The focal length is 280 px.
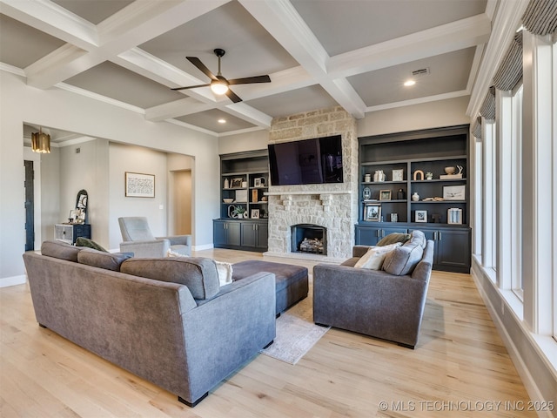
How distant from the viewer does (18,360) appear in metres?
2.06

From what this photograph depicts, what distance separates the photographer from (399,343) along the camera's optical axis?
2273 millimetres

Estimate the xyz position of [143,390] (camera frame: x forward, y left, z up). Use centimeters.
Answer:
(173, 84, -112)

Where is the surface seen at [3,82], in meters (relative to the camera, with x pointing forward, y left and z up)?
(3.81, 3.74, 1.72)

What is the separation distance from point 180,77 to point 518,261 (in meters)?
4.48

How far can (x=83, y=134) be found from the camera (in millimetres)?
4652

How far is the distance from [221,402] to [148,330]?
0.60 m

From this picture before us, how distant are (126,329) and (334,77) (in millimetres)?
3615

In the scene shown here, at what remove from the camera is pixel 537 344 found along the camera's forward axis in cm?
157

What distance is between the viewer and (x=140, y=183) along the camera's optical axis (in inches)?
270

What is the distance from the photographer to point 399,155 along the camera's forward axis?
5.53 meters

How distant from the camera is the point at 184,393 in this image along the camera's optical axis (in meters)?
1.58

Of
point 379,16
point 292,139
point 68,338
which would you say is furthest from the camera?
point 292,139

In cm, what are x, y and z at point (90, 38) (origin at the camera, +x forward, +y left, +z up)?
(298, 200, 181)

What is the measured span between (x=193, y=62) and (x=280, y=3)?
114 centimetres

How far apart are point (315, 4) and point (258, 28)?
2.22 feet

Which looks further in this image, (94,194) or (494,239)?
(94,194)

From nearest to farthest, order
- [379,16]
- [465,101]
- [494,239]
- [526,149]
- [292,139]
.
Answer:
[526,149] < [379,16] < [494,239] < [465,101] < [292,139]

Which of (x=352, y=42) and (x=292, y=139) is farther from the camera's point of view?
(x=292, y=139)

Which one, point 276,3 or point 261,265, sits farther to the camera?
point 261,265

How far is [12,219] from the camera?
3.97 m

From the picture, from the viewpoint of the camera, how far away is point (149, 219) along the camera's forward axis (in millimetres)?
7008

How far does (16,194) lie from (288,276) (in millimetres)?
4097
